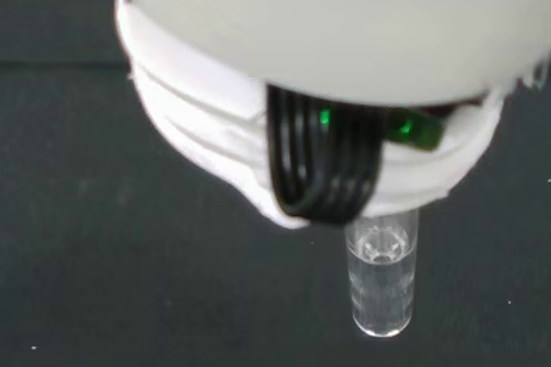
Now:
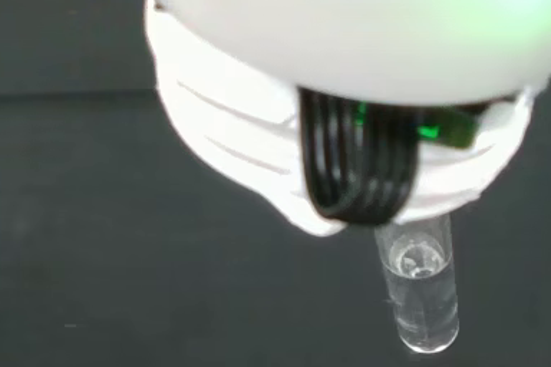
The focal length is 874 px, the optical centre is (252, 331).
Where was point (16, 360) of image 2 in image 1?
[106, 334]
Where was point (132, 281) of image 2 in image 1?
[231, 261]
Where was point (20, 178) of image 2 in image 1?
[122, 148]
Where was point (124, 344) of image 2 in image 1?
[218, 326]
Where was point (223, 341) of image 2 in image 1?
[323, 331]
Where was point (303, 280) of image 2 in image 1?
[414, 272]
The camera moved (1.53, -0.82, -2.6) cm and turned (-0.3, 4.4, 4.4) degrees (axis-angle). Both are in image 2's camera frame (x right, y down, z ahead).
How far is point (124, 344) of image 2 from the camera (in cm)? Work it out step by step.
In image 1: (218, 326)
Lens distortion: small
Without the rotation = (218, 326) rotated by (0.3, -4.4, -4.4) degrees = (150, 327)
Parallax in x = 150 - 124 = 26 px
Pixels from centre = 150 - 252 = -102 px
Depth = (focal length * move right - pixels from centre * move ahead) / parallax = (874 * 1.53 - (-102) * (-2.6)) / 26 = (1337.22 - 265.2) / 26 = 1072.02 / 26 = 41.2 cm
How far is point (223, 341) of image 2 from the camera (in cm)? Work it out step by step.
In image 1: (323, 331)
Lens distortion: small
Without the rotation = (323, 331) rotated by (0.3, -4.4, -4.4) degrees = (255, 324)
Parallax in x = 255 - 223 = 32 px
Pixels from centre = 255 - 252 = 3 px
Depth = (focal length * move right - pixels from centre * move ahead) / parallax = (874 * 1.53 - 3 * (-2.6)) / 32 = (1337.22 - (-7.8)) / 32 = 1345.02 / 32 = 42.0 cm
